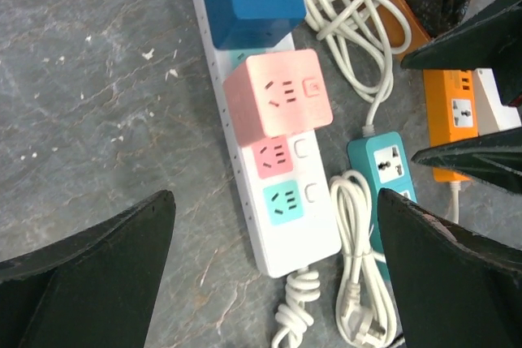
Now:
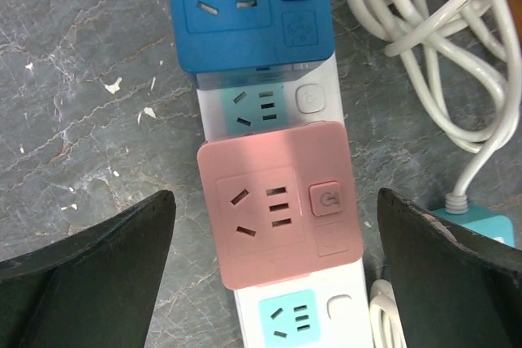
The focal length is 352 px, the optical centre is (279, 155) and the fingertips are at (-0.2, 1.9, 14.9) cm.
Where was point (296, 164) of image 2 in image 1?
[296, 68]
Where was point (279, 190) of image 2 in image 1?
[288, 82]
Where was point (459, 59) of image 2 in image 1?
[357, 41]
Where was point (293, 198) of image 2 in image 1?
[296, 87]
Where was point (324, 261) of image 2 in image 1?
[315, 122]
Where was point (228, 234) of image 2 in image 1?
[264, 105]
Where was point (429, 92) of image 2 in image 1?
[343, 61]
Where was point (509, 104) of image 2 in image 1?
[386, 69]
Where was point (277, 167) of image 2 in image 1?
[287, 70]
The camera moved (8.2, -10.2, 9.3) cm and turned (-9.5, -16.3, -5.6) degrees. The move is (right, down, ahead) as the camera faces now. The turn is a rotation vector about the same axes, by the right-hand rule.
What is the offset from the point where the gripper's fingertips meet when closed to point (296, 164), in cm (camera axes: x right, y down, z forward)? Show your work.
Match in image 1: (296, 68)
Lens distortion: small
Without the rotation = (296, 68) rotated by (9.5, 16.3, 5.6) degrees = (418, 2)
Parallax in y = 2 - 164 = -162 px
Pixels from centre = 2 - 155 = -153 px
Depth = (focal length * move down - pixels from centre * move ahead) / parallax = (352 * (-10.2) - (-153) * 9.3) / (-162) = (-3590.4 - (-1422.9)) / (-162) = -2167.5 / (-162) = 13.4 cm
Right of the camera = (x - centre x) * depth / focal length = (296 - 279) * 13.4 / 352 = 0.6 cm
Down from the camera = (y - centre y) * depth / focal length = (164 - 155) * 13.4 / 352 = 0.3 cm
Offset = (right, down, depth) - fingertips = (0.6, 0.3, 13.4) - (-0.2, 1.9, 14.9) = (0.8, -1.6, -1.5) cm
Between the fingers? no
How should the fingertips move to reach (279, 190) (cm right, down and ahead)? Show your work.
Match in image 1: (288, 82)
Lens distortion: small
Without the rotation = (288, 82) rotated by (9.5, 16.3, 5.6) degrees = (406, 19)
Parallax in y = 19 - 190 = -171 px
Pixels from centre = 19 - 155 = -136 px
Depth = (focal length * move down - pixels from centre * move ahead) / parallax = (352 * (-10.2) - (-136) * 9.3) / (-171) = (-3590.4 - (-1264.8)) / (-171) = -2325.6 / (-171) = 13.6 cm
Right of the camera = (x - centre x) * depth / focal length = (279 - 279) * 13.6 / 352 = 0.0 cm
Down from the camera = (y - centre y) * depth / focal length = (190 - 155) * 13.6 / 352 = 1.4 cm
Offset = (right, down, depth) - fingertips = (0.0, 1.4, 13.6) - (-0.2, 1.9, 14.9) = (0.2, -0.5, -1.3) cm
Between the fingers? maybe
